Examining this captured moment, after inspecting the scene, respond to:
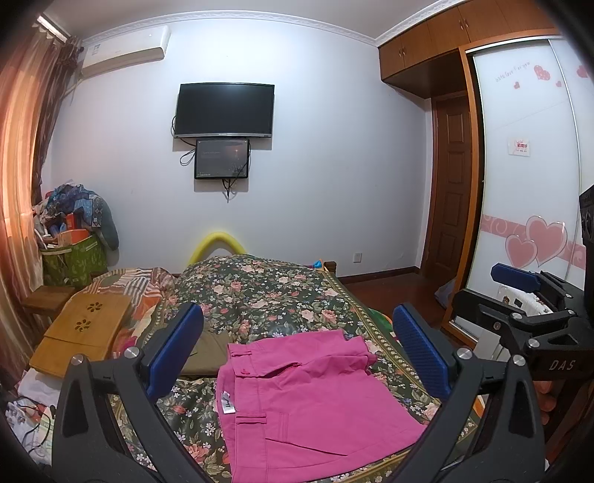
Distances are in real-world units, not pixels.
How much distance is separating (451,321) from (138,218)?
2.460m

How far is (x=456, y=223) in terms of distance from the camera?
6.084 feet

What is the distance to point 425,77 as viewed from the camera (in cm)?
145.2

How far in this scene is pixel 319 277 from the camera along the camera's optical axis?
35.96 inches

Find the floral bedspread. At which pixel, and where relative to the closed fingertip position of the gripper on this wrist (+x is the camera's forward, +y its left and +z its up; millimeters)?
(267, 290), offset (707, 117, -156)

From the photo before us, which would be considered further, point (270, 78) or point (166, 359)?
point (270, 78)

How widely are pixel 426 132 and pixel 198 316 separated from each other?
2796mm

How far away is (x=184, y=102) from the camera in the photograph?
4.262ft

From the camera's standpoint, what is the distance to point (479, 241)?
1.108 metres

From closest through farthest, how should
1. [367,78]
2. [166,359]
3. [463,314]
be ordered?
[166,359] → [463,314] → [367,78]

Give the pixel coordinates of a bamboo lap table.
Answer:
[81, 330]

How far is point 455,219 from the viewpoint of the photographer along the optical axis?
1.875m

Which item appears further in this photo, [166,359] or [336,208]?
[336,208]

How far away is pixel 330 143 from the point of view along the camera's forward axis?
180.2 cm

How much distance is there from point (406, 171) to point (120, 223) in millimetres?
2702

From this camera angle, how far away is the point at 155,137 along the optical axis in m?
1.357

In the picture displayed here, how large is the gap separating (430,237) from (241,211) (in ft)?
6.464

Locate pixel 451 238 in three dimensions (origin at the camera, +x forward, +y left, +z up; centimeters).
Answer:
(192.0, -154.6, 1.4)

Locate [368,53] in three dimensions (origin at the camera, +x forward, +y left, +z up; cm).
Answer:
(166.3, -71.9, 189.2)
